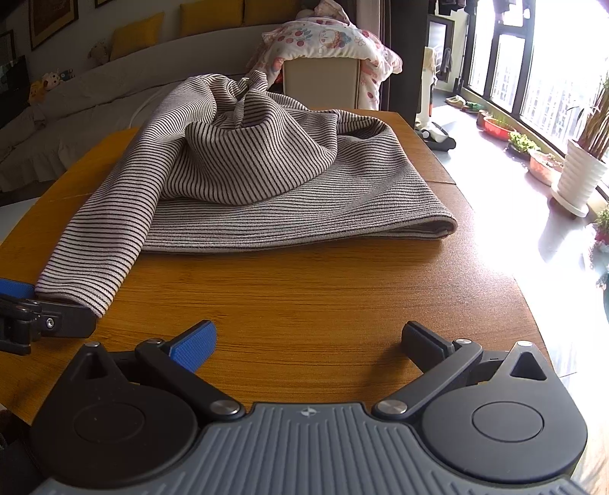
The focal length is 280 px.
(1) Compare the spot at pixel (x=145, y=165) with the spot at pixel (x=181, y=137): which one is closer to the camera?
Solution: The spot at pixel (x=145, y=165) is the nearer one.
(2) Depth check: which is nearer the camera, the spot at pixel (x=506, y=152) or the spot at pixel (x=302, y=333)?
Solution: The spot at pixel (x=302, y=333) is nearer.
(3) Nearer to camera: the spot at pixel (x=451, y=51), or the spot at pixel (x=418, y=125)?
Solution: The spot at pixel (x=418, y=125) is closer.
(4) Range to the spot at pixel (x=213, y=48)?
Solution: Roughly 45.8 inches from the viewpoint.
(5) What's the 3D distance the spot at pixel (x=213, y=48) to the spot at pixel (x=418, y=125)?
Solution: My estimate is 52.0 inches.
